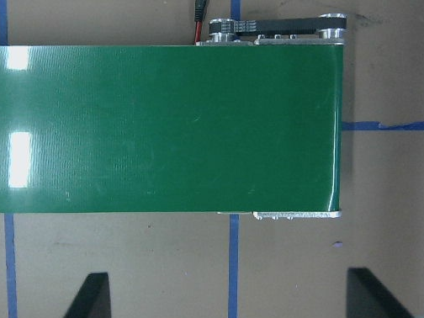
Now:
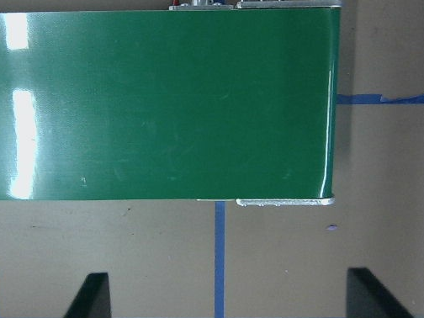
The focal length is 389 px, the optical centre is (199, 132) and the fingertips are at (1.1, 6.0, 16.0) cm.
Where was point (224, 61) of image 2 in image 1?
[242, 90]
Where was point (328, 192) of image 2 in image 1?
[336, 206]
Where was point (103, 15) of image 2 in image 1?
[133, 49]
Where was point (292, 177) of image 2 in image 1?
[303, 192]
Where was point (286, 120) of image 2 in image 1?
[297, 142]
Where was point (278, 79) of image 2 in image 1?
[289, 106]
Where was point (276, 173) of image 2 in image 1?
[289, 188]
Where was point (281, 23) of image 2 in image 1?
[293, 57]
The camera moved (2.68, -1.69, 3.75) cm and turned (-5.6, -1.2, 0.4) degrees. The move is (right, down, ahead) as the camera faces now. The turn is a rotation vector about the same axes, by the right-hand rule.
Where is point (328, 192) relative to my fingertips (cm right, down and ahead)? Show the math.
Match in image 1: (336, 206)
Lens distortion: small
With the camera's turn undone = (336, 206) rotated by (5.6, 1.2, -0.4) degrees = (344, 167)
Shift in y = 167 - 192 = -25 px
Pixels from centre = 167 - 132 = 35 px
Depth = (focal length × move down - pixels from centre × move ahead) / shift = (389 × (-1.69) - 35 × 3.75) / (-25) = (-657.41 - 131.25) / (-25) = -788.66 / (-25) = 31.5 cm
Right of the camera = (x - centre x) × depth / focal length = (328 - 199) × 31.5 / 389 = 10.4 cm
Down from the camera = (y - centre y) × depth / focal length = (192 - 132) × 31.5 / 389 = 4.9 cm
Offset = (right, down, depth) - fingertips = (10.4, 4.9, 31.5) - (1.1, 6.0, 16.0) = (9.3, -1.1, 15.5) cm
Is that point where the fingertips would close? no
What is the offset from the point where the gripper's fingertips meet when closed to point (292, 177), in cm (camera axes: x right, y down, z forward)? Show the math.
Match in image 1: (303, 192)
Lens distortion: small
With the camera's turn undone = (303, 192) rotated by (5.6, 1.2, -0.4) degrees = (311, 153)
Shift in y = 153 - 177 = -24 px
Pixels from centre = 153 - 132 = 21 px
Depth = (focal length × move down - pixels from centre × move ahead) / shift = (389 × (-1.69) - 21 × 3.75) / (-24) = (-657.41 - 78.75) / (-24) = -736.16 / (-24) = 30.7 cm
Right of the camera = (x - centre x) × depth / focal length = (292 - 199) × 30.7 / 389 = 7.3 cm
Down from the camera = (y - centre y) × depth / focal length = (177 - 132) × 30.7 / 389 = 3.6 cm
Offset = (right, down, depth) - fingertips = (7.3, 3.6, 30.7) - (1.1, 6.0, 16.0) = (6.2, -2.4, 14.7) cm
Is that point where the fingertips would close? no
